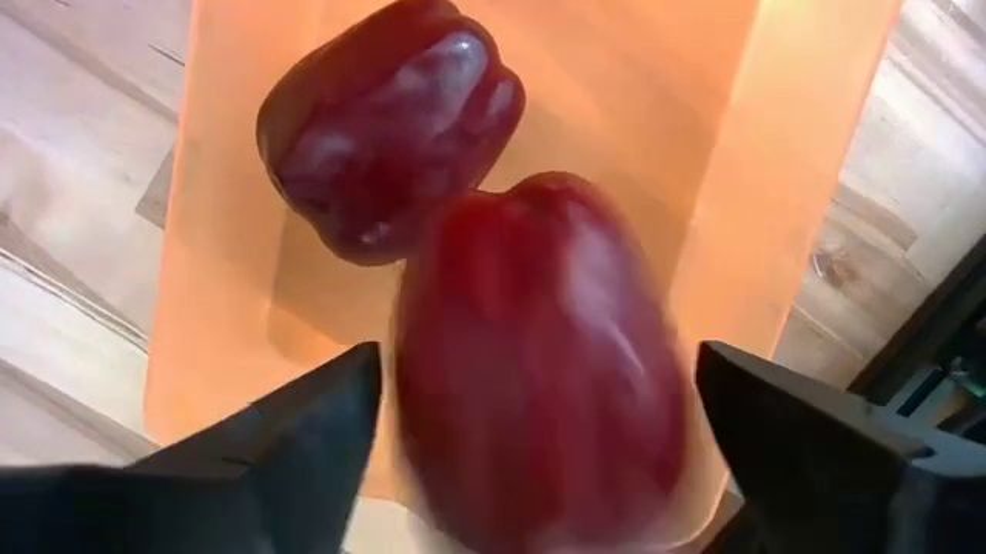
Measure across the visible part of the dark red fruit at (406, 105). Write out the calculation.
True size ≈ 8.1 cm
Edges: (299, 212), (485, 27)
Apparent size = √((485 - 299)² + (212 - 27)²) = 262 px
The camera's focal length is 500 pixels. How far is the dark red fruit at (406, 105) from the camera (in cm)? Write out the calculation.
Depth = focal length · true size / apparent size = 500 · 8.1 / 262 = 15.5 cm
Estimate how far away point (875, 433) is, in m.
0.066
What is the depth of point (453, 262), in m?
0.098
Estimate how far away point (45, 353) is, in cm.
21.3
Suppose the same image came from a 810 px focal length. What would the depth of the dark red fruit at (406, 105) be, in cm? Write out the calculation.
Depth = focal length · true size / apparent size = 810 · 8.1 / 262 = 25.0 cm
